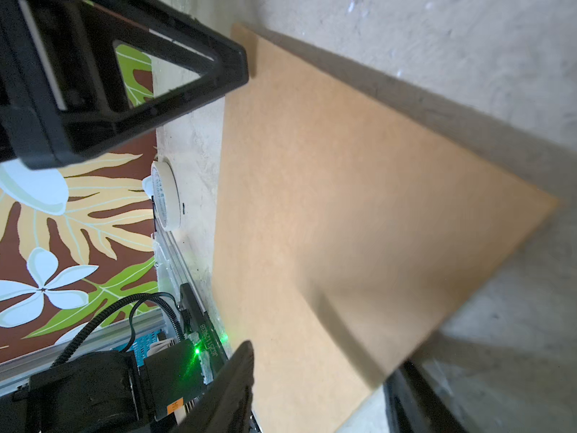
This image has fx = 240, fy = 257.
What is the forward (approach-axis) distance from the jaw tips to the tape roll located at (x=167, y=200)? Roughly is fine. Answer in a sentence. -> Moving straight along its axis, the tool tip reaches the level of the tape roll located at (x=167, y=200) after 23 cm.
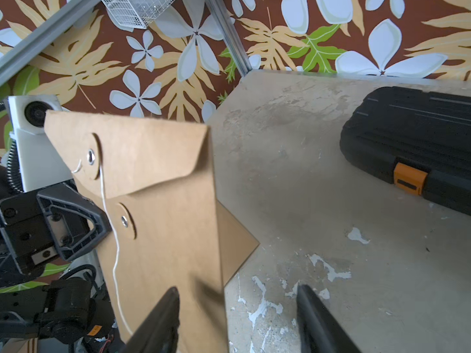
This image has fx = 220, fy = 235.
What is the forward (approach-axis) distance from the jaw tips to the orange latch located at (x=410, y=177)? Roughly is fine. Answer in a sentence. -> Moving straight along its axis, the tool tip reaches the level of the orange latch located at (x=410, y=177) after 22 cm.
